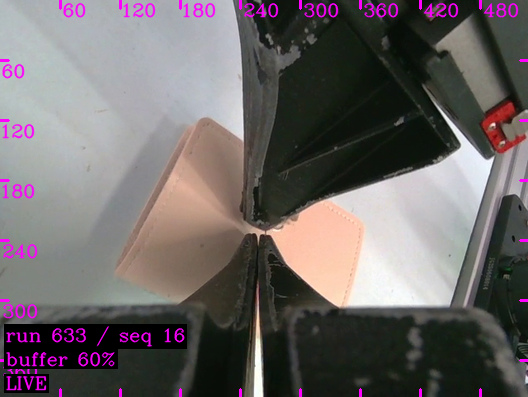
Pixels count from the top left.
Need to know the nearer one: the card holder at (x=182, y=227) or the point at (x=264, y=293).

point at (x=264, y=293)

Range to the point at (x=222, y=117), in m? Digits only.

0.184

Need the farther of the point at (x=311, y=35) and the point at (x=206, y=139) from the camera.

point at (x=206, y=139)

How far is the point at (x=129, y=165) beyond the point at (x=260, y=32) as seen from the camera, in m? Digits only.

0.083

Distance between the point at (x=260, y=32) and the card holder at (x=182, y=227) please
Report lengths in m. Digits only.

0.086

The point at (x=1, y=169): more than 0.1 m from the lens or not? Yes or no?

Yes.

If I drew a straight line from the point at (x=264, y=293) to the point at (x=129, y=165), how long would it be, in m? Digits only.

0.098

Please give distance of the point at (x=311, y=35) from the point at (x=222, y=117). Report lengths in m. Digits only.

0.114

